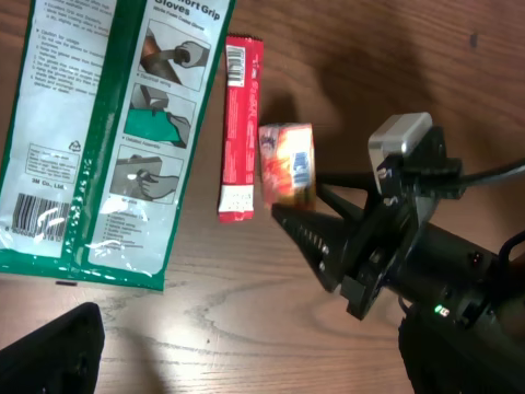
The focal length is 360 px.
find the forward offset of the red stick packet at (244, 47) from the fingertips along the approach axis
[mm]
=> about 247 mm
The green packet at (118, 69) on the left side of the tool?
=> yes
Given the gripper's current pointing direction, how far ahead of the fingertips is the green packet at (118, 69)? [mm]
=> about 204 mm
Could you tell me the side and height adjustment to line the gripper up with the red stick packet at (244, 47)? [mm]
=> 4 mm to the left, 55 mm up
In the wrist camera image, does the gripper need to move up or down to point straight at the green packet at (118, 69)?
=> up
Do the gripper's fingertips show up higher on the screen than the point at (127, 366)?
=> yes
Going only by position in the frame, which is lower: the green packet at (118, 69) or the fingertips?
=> the fingertips
